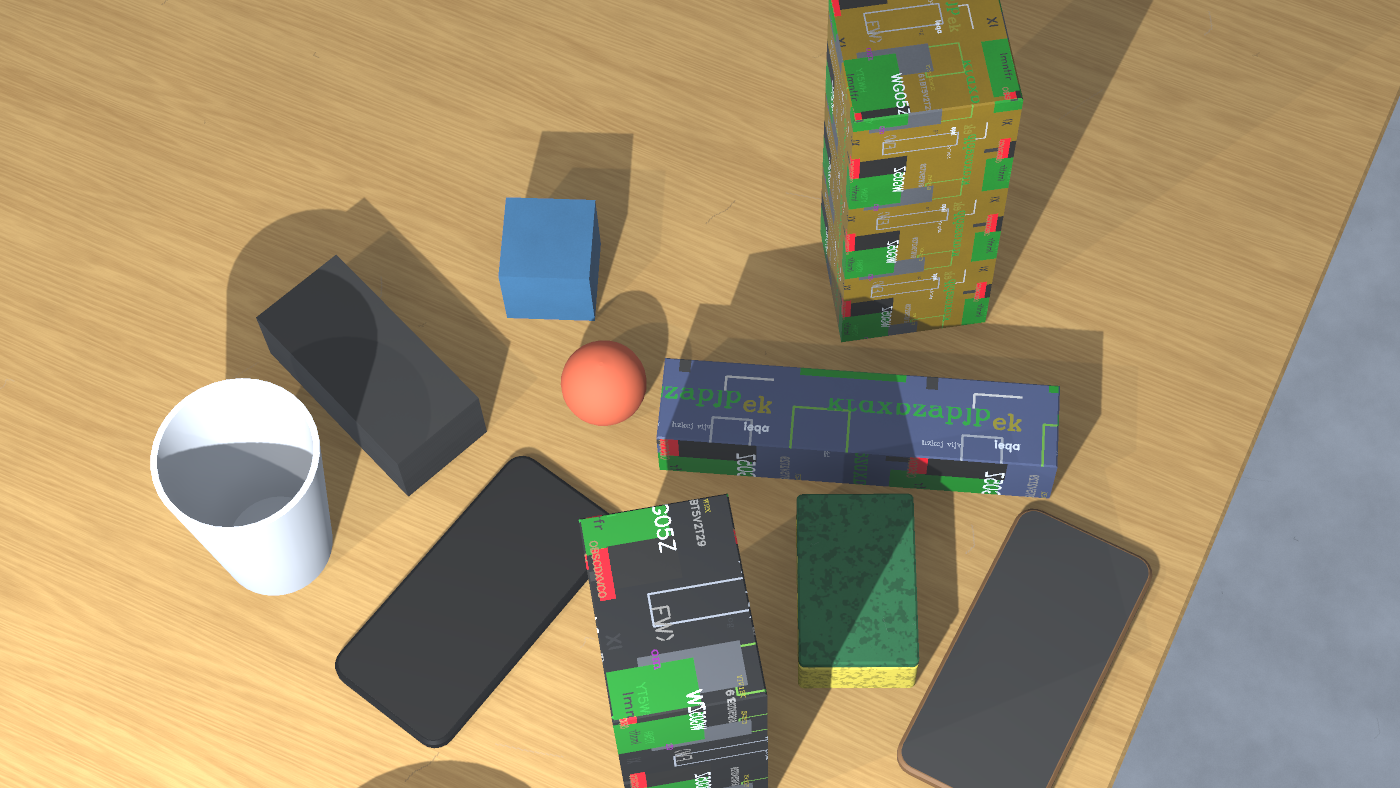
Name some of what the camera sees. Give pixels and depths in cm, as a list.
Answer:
- box [858,428]: 120.1 cm
- cup [247,479]: 121.2 cm

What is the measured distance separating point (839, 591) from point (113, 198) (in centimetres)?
44.9

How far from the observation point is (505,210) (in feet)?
4.107

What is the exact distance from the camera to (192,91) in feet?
4.400

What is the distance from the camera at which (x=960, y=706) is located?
1172 millimetres

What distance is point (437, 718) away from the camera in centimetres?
117.6

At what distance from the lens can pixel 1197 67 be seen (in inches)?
52.41

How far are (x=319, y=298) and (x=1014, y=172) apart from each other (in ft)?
1.210

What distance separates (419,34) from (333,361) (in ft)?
0.734

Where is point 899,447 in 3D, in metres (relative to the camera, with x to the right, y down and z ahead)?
(0.096, 0.026, 1.197)

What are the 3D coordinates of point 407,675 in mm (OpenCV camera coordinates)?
(-140, 135, 1186)

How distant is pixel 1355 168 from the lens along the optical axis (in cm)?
130.2

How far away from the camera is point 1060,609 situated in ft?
3.910

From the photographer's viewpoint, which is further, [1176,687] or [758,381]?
[1176,687]

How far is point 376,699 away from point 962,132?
386 mm

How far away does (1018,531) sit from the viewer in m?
1.210

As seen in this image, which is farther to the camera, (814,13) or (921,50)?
(814,13)
